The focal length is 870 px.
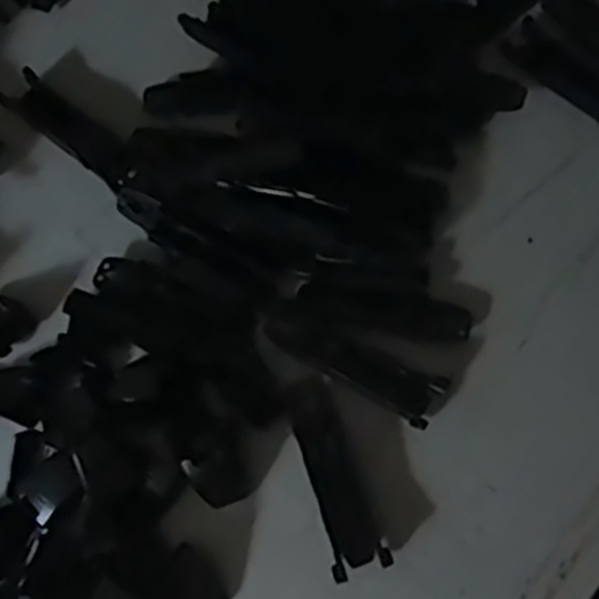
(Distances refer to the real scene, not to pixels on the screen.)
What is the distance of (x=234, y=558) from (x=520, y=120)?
18.8 centimetres

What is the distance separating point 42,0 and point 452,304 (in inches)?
8.74

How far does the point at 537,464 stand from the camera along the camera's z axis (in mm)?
285

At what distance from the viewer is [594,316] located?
302 millimetres

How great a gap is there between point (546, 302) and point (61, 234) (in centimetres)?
18.2

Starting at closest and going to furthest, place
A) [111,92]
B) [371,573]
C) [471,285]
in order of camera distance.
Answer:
[371,573] < [471,285] < [111,92]

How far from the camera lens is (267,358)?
30.2 cm

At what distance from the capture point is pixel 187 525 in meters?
0.281

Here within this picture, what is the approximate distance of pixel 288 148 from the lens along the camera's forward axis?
12.16 inches

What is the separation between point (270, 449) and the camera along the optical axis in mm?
292

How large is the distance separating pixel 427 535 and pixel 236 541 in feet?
0.200

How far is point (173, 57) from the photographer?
35.4 centimetres

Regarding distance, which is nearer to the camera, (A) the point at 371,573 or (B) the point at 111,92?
(A) the point at 371,573

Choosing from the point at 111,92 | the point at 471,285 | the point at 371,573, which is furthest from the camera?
the point at 111,92

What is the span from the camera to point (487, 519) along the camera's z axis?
280mm

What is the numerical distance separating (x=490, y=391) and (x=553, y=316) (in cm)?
3.5

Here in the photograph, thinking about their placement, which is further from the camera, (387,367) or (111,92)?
(111,92)

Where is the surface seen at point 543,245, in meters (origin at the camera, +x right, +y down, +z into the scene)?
(0.088, -0.020, 0.313)

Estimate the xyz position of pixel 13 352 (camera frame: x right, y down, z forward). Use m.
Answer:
(-0.102, 0.019, 0.312)

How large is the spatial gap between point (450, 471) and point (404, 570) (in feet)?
0.113

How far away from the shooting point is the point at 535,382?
0.295 meters

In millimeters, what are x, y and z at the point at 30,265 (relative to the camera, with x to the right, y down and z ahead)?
(-101, -13, 327)

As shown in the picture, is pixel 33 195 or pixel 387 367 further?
pixel 33 195
